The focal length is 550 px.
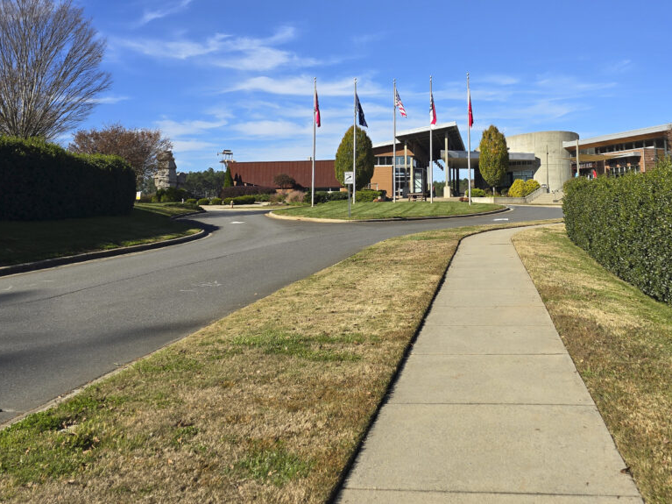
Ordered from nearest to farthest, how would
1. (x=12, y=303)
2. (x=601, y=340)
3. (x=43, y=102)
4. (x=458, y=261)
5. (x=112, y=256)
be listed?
(x=601, y=340) → (x=12, y=303) → (x=458, y=261) → (x=112, y=256) → (x=43, y=102)

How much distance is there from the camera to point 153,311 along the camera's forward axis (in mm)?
8853

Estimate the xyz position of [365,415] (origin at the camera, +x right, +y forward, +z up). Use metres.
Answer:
(0.23, 4.22, -1.26)

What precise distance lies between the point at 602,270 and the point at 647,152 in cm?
6554

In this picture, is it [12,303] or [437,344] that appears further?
[12,303]

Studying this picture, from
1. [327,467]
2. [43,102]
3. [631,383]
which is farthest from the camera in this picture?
[43,102]

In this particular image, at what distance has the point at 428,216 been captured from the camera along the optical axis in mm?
31779

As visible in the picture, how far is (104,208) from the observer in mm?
26070

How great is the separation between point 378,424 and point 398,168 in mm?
65134

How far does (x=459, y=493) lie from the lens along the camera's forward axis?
315 cm

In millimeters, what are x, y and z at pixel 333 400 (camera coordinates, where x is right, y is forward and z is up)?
(-19, 4539, -1220)

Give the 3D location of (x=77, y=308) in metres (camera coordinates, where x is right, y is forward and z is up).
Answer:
(-4.16, 9.13, -0.92)

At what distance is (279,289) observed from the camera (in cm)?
1049

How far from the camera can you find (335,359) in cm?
566

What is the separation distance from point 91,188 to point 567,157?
68987 mm

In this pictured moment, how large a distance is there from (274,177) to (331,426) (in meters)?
73.1

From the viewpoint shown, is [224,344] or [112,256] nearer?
[224,344]

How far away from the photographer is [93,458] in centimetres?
365

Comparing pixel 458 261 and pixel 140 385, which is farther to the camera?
pixel 458 261

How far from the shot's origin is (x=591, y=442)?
3722mm

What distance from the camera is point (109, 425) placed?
4.18 meters

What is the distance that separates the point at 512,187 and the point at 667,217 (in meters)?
56.2

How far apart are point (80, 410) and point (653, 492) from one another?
414 centimetres
